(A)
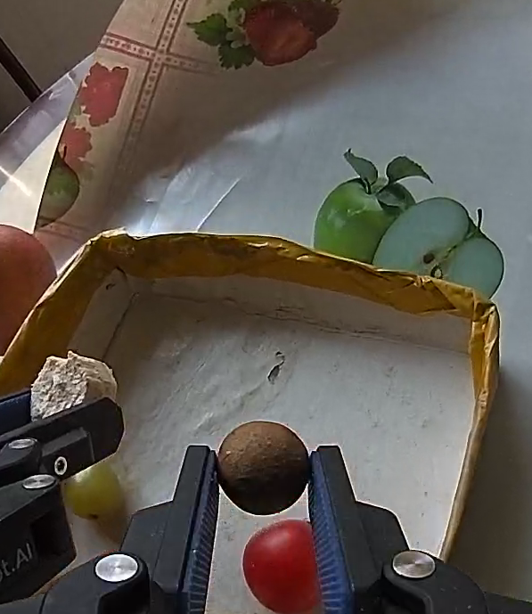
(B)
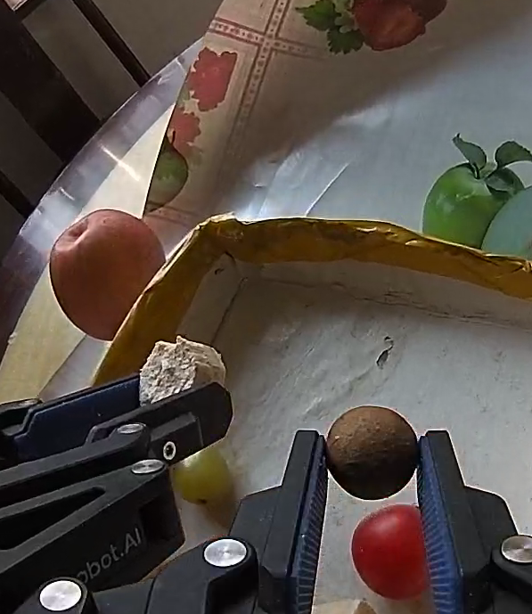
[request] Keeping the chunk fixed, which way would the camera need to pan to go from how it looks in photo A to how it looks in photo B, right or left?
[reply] left
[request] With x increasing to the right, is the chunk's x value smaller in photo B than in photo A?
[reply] no
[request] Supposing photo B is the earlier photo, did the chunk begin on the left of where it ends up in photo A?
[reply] no
